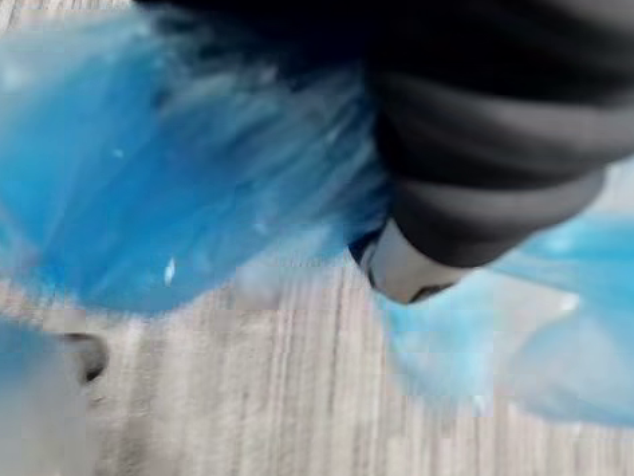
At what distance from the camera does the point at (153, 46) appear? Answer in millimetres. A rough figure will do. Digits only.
77
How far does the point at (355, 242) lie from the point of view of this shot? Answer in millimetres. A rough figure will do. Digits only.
110
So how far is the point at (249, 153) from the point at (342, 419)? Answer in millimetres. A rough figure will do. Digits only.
593
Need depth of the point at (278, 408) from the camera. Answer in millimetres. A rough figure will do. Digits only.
566
